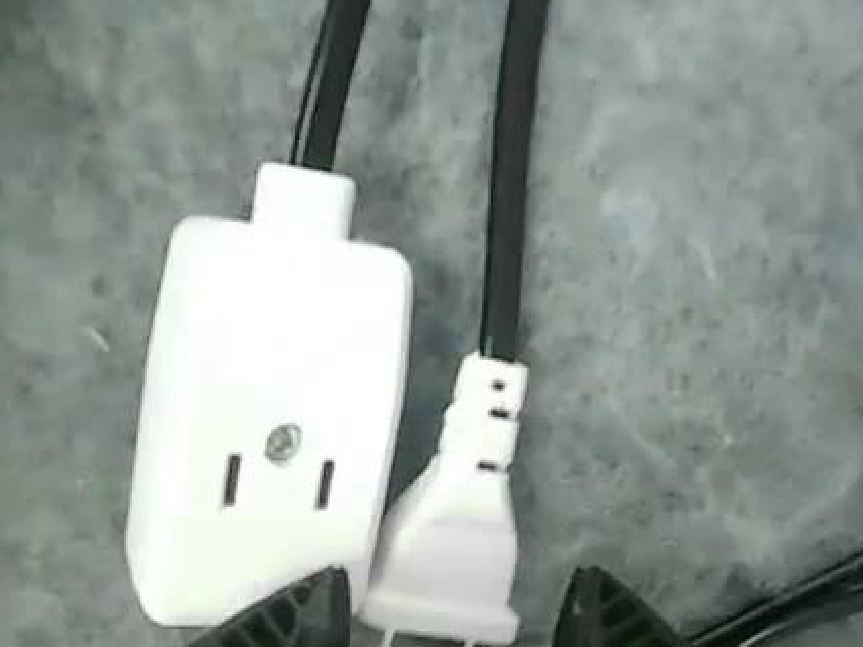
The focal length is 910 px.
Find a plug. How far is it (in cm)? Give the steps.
Position in the image: (283, 318)
Edge pixels: (248, 604), (298, 168)
Apparent span = sqrt((298 - 248)^2 + (604 - 168)^2) = 439 px
Actual span: about 5.3 cm
Distance from the camera = focal length * actual span / apparent span = 910 * 5.3 / 439 = 11.0 cm
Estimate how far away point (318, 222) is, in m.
0.11
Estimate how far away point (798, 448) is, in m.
0.14
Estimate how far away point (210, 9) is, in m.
0.12
